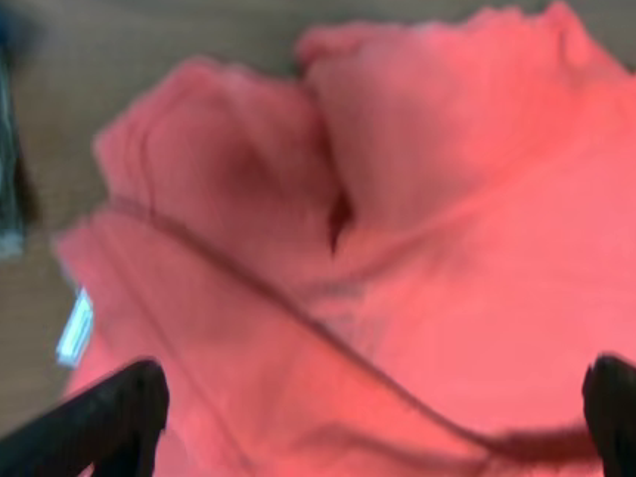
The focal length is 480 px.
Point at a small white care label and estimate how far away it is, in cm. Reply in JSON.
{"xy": [75, 334], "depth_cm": 22.1}
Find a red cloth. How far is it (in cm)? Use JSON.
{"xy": [574, 225], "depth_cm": 28.5}
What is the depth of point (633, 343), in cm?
27.0
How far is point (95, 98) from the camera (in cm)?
25.5
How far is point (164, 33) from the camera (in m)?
0.273
